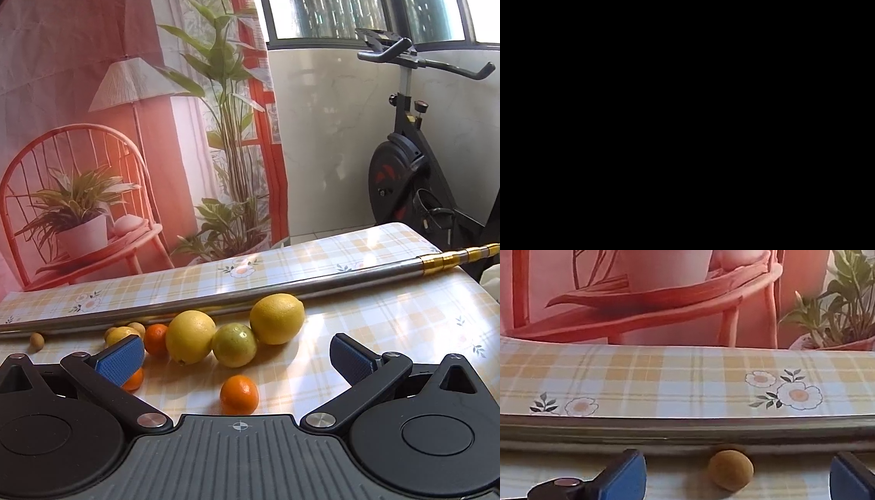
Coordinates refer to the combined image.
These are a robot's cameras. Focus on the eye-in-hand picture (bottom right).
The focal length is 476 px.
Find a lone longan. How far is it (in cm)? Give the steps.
Position in the image: (730, 469)
Opposite edges: (714, 454), (746, 486)
Size in pixels = sqrt((746 - 714)^2 + (486 - 454)^2) = 45 px
Physical size: about 2.9 cm
Depth = focal length * physical size / size in pixels = 476 * 2.9 / 45 = 30.7 cm
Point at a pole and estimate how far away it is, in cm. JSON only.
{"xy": [682, 426], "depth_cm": 31.5}
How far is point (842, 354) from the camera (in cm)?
46.7
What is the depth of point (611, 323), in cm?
59.2
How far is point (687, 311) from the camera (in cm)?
65.0
